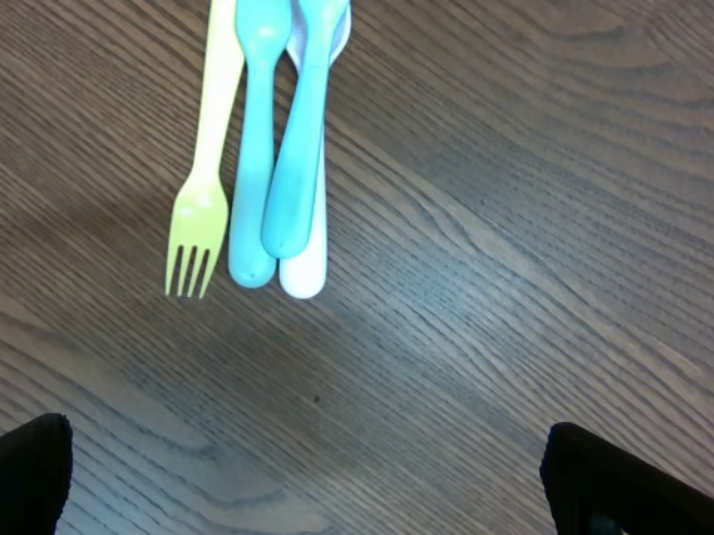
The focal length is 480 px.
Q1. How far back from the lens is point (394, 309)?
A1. 0.235 m

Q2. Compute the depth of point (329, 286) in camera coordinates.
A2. 0.231 m

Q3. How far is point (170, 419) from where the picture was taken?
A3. 0.220 m

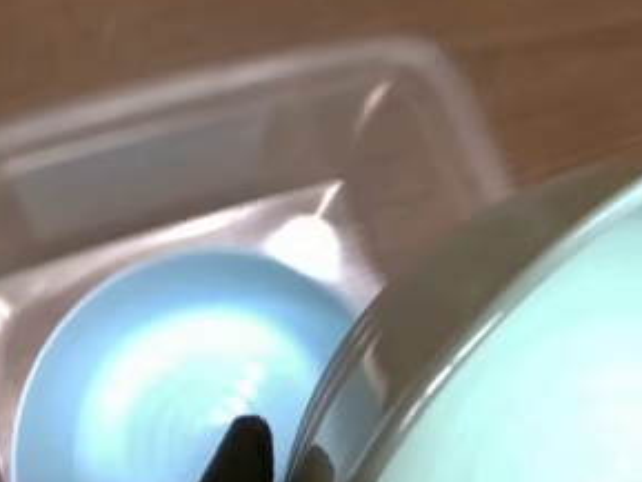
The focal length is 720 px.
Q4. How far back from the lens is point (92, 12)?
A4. 0.310 m

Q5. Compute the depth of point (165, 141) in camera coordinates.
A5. 0.221 m

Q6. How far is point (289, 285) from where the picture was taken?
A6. 0.241 m

